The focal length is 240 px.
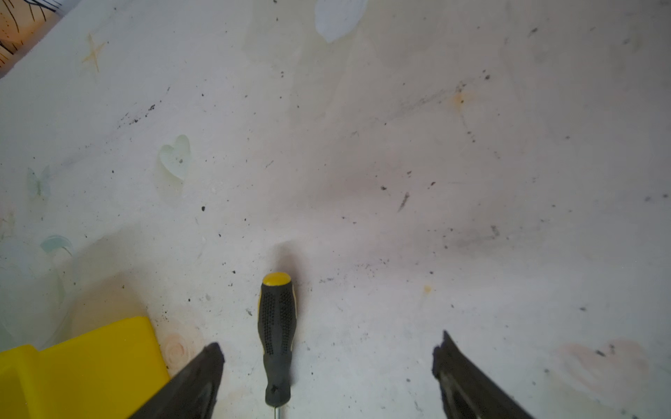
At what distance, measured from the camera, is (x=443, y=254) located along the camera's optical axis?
136 millimetres

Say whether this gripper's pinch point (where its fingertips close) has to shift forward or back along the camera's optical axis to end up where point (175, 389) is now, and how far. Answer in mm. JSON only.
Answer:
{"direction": "back", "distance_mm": 25}

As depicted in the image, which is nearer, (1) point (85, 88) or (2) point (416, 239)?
(2) point (416, 239)

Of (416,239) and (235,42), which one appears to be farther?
(235,42)

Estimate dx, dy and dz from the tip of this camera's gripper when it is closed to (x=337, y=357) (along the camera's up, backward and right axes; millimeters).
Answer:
(-36, -64, 7)

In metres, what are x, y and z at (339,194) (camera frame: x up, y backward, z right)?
(0.015, -0.153, 0.007)

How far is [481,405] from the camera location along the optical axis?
65mm

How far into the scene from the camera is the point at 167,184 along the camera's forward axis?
0.20 m

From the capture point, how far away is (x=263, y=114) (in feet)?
0.55

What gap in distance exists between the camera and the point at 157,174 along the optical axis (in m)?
0.20

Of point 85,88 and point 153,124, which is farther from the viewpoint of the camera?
point 85,88

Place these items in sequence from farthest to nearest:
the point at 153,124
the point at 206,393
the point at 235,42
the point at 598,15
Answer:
the point at 153,124 > the point at 235,42 > the point at 598,15 > the point at 206,393

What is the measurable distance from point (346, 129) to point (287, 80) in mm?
54

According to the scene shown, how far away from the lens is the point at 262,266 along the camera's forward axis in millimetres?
173

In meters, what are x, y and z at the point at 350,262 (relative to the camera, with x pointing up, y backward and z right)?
(-0.026, -0.153, 0.014)

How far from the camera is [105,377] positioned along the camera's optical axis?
0.525 ft

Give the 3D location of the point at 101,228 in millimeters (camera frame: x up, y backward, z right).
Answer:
(-7, -225, -219)

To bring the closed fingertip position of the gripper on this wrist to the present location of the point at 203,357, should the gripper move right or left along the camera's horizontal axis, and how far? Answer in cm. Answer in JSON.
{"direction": "left", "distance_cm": 4.3}

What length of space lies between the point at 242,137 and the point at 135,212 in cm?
12.5

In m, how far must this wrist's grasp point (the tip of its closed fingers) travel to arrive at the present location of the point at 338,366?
0.08

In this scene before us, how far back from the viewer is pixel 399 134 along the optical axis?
0.14 meters

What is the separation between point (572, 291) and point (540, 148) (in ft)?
0.23

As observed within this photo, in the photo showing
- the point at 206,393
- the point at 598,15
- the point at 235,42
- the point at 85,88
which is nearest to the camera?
the point at 206,393

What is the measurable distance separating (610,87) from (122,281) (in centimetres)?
36.1

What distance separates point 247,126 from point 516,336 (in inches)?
8.14

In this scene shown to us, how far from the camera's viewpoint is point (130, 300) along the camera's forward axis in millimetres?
217

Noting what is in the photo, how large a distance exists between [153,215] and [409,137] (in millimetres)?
214
